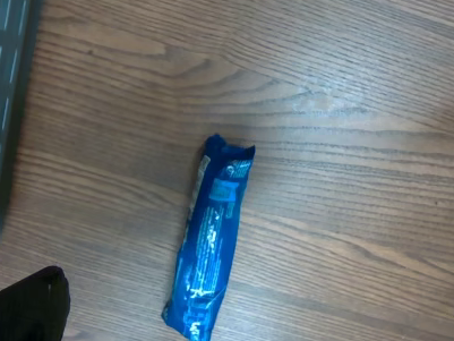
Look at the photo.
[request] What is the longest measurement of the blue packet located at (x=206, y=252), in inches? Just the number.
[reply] 6.8
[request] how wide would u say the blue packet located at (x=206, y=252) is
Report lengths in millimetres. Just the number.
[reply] 44
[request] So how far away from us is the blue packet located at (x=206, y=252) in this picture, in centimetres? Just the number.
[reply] 30.8
